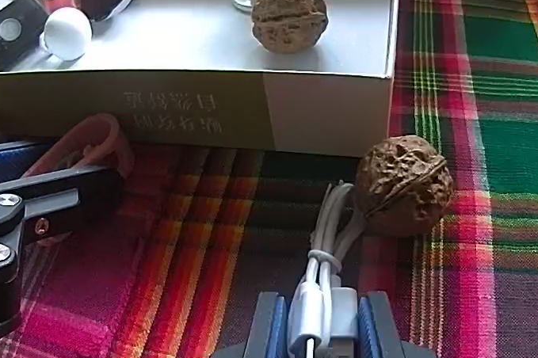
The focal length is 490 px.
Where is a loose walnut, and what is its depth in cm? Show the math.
Location: (403, 185)
Edge pixels: (404, 135), (404, 237)
Span in the image = 237 - 135 = 102 px
Real span ~ 2.8 cm
Distance from the camera = focal length * real span / span in the image = 490 * 2.8 / 102 = 13.5 cm
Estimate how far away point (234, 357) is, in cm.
9.5
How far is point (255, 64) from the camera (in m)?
0.197
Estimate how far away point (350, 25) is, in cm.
21.0
